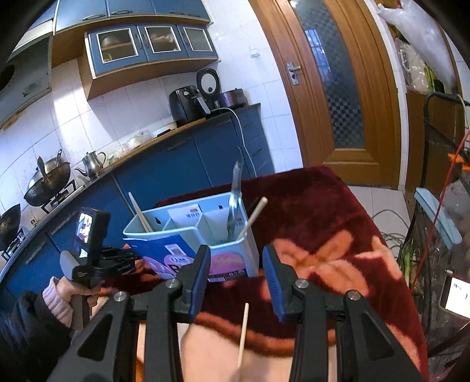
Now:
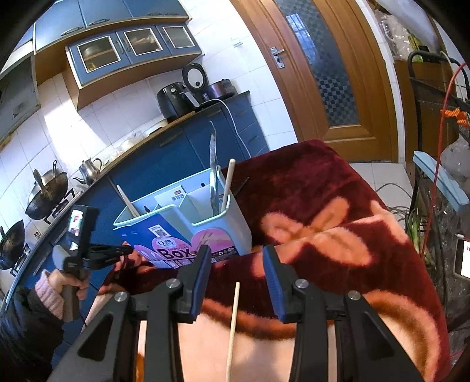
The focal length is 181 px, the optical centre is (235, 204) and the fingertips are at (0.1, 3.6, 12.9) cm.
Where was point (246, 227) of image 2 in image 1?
[256, 250]
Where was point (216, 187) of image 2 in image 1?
[235, 212]
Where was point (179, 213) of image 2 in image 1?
[198, 236]
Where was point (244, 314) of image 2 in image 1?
[252, 333]
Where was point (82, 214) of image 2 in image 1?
[91, 219]
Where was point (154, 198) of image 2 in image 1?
[168, 212]
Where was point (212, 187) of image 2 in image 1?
[230, 212]
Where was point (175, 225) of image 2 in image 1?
[193, 246]
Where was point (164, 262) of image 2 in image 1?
[171, 275]
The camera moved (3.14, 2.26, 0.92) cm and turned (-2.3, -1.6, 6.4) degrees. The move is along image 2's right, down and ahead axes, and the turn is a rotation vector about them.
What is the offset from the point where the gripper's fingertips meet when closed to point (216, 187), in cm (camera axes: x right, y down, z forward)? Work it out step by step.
In image 1: (235, 212)
Lens distortion: small
With the camera's turn undone = (235, 212) rotated by (2.3, 1.6, -6.4) degrees = (241, 204)
Parallax in x = 241 - 216 = 25 px
Pixels from centre = 241 - 235 = 6 px
Depth = (focal length * move right - pixels from centre * move ahead) / parallax = (181 * 3.14 - 6 * 0.92) / 25 = (568.34 - 5.52) / 25 = 562.82 / 25 = 22.5 cm
Right of the camera = (x - centre x) * depth / focal length = (216 - 235) * 22.5 / 181 = -2.4 cm
Down from the camera = (y - centre y) * depth / focal length = (187 - 204) * 22.5 / 181 = -2.1 cm
From the fingertips = (right, down, depth) - fingertips = (-2.4, -2.1, 22.5) - (0.1, 3.6, 12.9) = (-2.5, -5.7, 9.6) cm
Is that point where the fingertips would close? no
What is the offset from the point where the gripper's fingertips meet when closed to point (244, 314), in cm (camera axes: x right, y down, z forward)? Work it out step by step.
In image 1: (252, 333)
Lens distortion: too large to triangulate
Depth ~ 16.7 cm
Right of the camera ~ 0.9 cm
Down from the camera ~ 11.8 cm
From the fingertips = (right, down, depth) - fingertips = (0.9, 11.8, 16.7) - (0.1, 3.6, 12.9) = (0.8, 8.2, 3.8) cm
Is that point where the fingertips would close? no
